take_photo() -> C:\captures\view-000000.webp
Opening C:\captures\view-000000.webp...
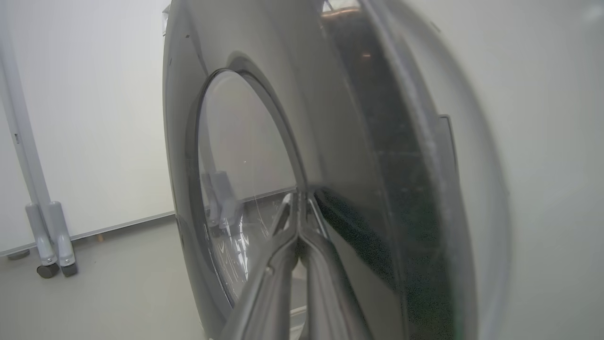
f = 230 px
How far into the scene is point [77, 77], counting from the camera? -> 876 mm.
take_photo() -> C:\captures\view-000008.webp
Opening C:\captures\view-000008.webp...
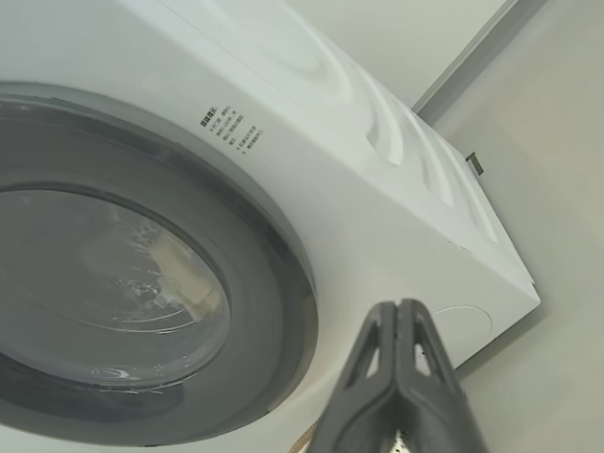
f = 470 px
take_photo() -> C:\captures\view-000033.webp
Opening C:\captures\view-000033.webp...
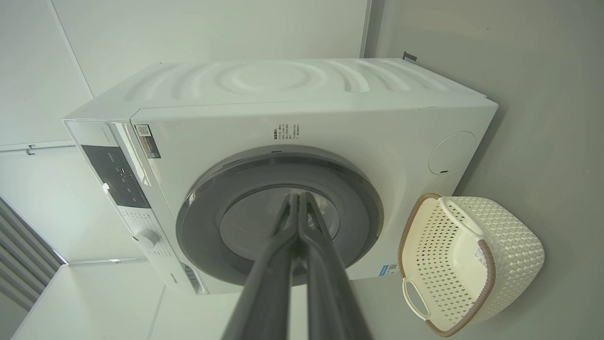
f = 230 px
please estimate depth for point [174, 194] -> 460 mm.
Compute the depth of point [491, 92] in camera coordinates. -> 478 mm.
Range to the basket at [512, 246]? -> 377 mm.
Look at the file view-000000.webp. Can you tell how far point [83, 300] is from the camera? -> 681 mm.
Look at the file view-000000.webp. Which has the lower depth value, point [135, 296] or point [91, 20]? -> Point [135, 296].
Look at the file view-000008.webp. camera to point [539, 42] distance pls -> 904 mm.
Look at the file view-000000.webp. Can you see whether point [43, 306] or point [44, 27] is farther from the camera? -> Point [44, 27].
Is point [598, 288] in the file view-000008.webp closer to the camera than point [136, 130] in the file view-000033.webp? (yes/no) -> No.
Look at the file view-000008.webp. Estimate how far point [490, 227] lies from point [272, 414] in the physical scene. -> 397 mm.
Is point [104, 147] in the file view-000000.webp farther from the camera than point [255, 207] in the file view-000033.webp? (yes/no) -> Yes.
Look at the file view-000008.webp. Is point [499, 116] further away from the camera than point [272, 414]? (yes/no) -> Yes.
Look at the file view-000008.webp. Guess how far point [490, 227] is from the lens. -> 615 mm.
